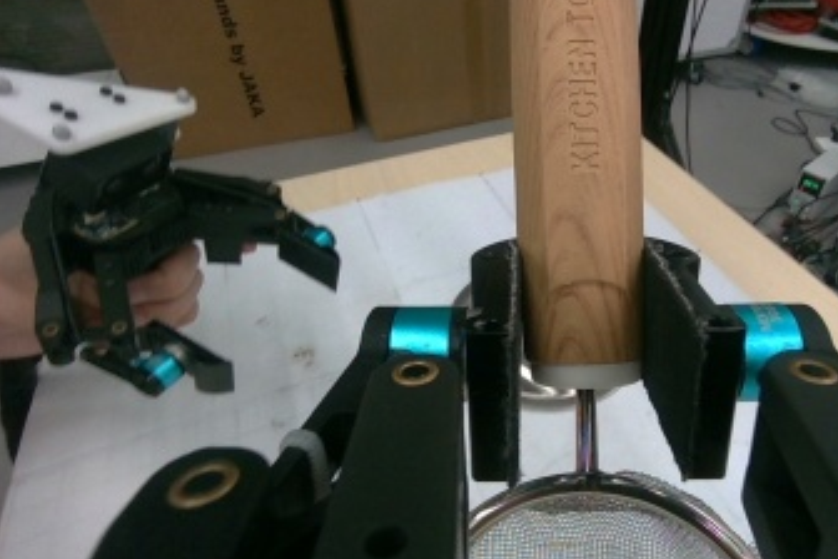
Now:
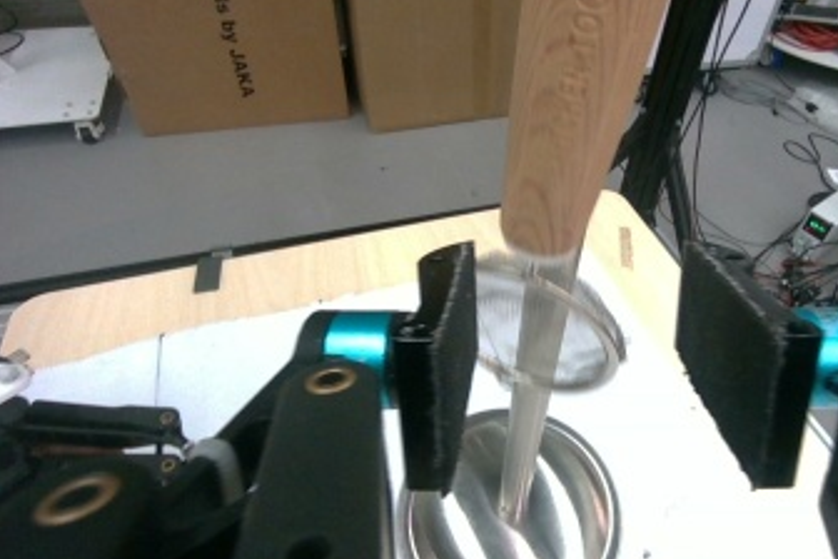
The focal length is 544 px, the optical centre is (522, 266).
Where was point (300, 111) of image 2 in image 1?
[308, 127]
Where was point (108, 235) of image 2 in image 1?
hidden
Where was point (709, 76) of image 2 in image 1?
[693, 66]
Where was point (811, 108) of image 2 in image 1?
[795, 87]
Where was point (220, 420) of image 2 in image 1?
[284, 285]
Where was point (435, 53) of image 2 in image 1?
[431, 61]
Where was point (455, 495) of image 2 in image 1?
hidden
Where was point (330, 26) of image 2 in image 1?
[331, 43]
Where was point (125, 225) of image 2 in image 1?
hidden
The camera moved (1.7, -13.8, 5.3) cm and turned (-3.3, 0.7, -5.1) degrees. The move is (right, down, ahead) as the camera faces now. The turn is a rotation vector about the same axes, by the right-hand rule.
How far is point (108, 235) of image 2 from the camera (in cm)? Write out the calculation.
Same point in image 1: hidden, so can't triangulate
Estimated depth ~ 137.5 cm
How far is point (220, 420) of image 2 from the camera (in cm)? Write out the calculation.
Same point in image 1: (284, 285)
Lens distortion: small
Without the rotation = (284, 285) rotated by (3.3, -0.7, 5.1) degrees = (277, 232)
Parallax in y = 232 - 420 = -188 px
Pixels from centre = 232 - 266 = -34 px
Depth = (focal length * move down - pixels from centre * move ahead) / parallax = (544 * (-13.8) - (-34) * 5.3) / (-188) = (-7507.2 - (-180.2)) / (-188) = -7327 / (-188) = 39.0 cm
